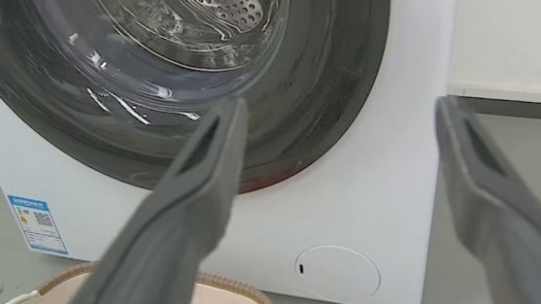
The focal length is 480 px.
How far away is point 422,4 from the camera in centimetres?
41.3

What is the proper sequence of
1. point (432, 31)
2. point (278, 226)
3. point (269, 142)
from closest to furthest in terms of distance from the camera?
1. point (432, 31)
2. point (269, 142)
3. point (278, 226)

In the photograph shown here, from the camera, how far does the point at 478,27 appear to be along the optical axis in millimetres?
978

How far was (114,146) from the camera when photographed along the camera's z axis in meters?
0.60

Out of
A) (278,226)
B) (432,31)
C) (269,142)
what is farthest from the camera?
(278,226)

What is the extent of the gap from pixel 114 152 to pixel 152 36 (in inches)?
5.79

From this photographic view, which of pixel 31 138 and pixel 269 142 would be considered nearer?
pixel 269 142

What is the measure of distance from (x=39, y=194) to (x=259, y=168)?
38.4 centimetres

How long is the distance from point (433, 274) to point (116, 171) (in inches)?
19.41

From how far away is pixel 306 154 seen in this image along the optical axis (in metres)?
0.51

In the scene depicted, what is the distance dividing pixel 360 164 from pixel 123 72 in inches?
12.24

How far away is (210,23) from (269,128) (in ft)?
0.48

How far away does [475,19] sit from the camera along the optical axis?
0.97 metres

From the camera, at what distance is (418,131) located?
495 mm

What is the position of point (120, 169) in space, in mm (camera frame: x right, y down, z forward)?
(-179, 18, 610)

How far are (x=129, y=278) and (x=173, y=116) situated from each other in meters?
0.52

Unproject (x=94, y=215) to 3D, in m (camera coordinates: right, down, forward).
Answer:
(-0.249, 0.086, 0.735)

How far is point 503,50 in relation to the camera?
0.99 metres

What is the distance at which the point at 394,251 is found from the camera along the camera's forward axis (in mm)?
610

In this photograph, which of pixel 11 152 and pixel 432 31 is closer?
pixel 432 31

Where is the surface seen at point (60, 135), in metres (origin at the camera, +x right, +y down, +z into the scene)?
(-0.250, -0.023, 0.610)

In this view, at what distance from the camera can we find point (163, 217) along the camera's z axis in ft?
0.28

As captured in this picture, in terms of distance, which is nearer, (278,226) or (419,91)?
(419,91)
